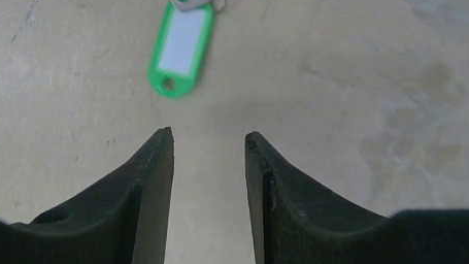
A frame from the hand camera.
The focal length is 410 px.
> Need to know how long the green tag located at x=177, y=54 is before moving on. I need it in centimeters. Return JSON.
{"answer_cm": 4.0}
> Estimate the green tag located at x=177, y=54's real width, not how big it looks in the image. I need it in centimeters. Return JSON.
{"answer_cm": 2.2}
